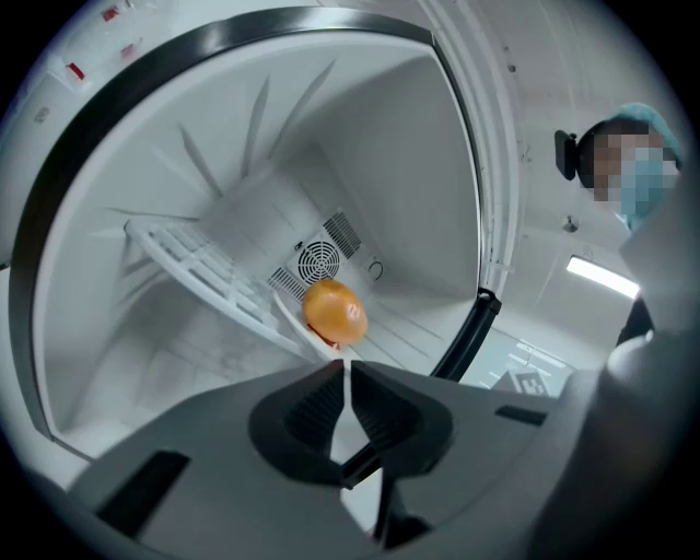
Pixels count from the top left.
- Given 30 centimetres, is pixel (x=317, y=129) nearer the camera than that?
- yes
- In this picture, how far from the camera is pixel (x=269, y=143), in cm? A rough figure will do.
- roughly 12 centimetres
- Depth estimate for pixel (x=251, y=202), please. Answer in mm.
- roughly 202 millimetres
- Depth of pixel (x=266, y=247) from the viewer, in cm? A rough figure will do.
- roughly 24 centimetres
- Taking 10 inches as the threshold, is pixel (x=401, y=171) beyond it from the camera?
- no
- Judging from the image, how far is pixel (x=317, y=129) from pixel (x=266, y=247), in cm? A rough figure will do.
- roughly 18 centimetres
